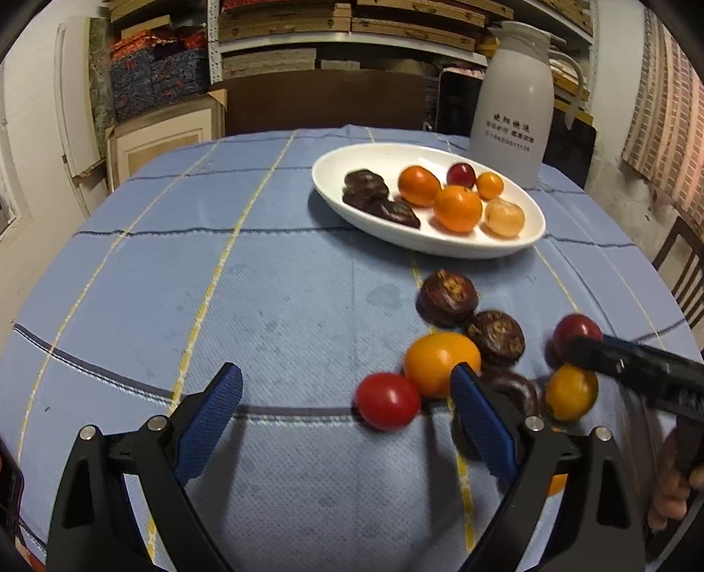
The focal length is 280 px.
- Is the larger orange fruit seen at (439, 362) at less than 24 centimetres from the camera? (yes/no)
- yes
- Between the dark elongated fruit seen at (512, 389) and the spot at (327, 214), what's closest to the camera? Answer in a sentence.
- For the dark elongated fruit seen at (512, 389) versus the spot at (327, 214), closer to the camera is the dark elongated fruit seen at (512, 389).
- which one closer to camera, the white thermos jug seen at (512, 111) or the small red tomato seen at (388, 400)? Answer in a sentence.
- Between the white thermos jug seen at (512, 111) and the small red tomato seen at (388, 400), the one more in the foreground is the small red tomato.
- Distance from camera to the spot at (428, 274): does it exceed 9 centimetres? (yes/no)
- yes
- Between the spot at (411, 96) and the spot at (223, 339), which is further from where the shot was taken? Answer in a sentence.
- Comparing the spot at (223, 339) with the spot at (411, 96), the object at greater depth is the spot at (411, 96).
